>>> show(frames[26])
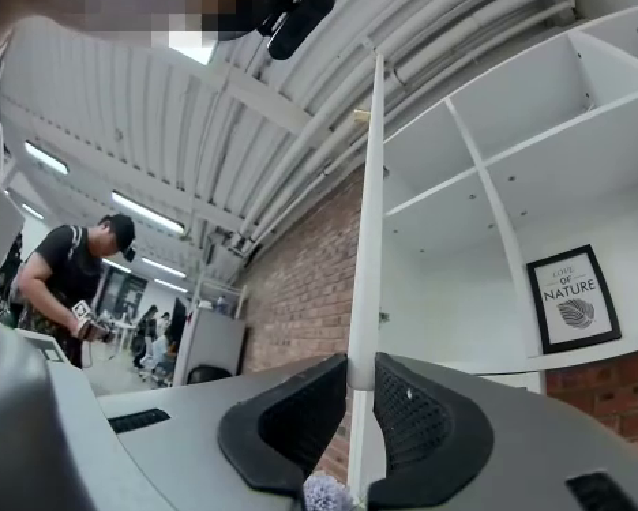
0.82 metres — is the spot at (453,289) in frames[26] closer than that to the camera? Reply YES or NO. YES.
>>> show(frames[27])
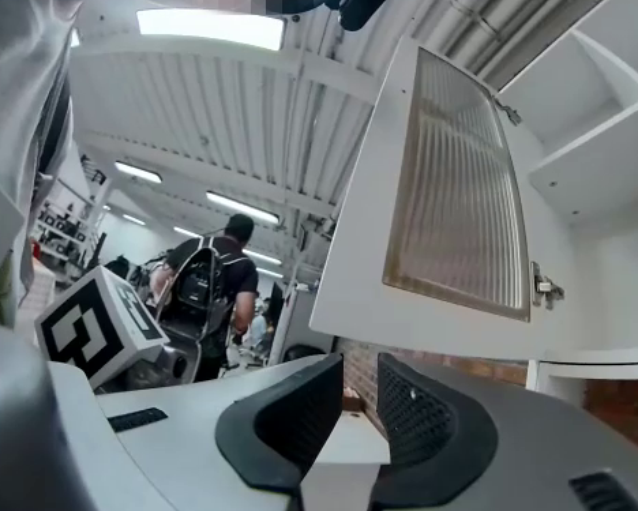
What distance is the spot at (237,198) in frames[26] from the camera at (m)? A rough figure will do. About 2.6 metres.
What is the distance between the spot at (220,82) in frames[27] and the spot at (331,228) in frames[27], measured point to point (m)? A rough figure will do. About 2.1 metres.
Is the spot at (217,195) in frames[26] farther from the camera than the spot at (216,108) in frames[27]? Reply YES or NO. YES.
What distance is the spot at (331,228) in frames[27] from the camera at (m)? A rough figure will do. About 2.8 metres.
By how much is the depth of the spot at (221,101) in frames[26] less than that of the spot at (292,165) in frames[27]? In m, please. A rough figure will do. 1.0 metres.
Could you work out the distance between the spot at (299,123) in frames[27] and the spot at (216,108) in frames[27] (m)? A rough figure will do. About 1.0 metres.
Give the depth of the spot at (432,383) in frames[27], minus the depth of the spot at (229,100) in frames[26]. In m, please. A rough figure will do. -1.4 metres.
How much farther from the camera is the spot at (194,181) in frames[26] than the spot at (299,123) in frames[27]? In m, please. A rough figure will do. 0.6 metres.
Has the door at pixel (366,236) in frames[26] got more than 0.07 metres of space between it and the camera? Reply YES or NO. YES.
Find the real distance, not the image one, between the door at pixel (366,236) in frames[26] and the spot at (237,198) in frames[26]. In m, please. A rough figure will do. About 2.8 metres.
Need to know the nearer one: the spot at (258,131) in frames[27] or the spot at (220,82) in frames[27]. The spot at (220,82) in frames[27].
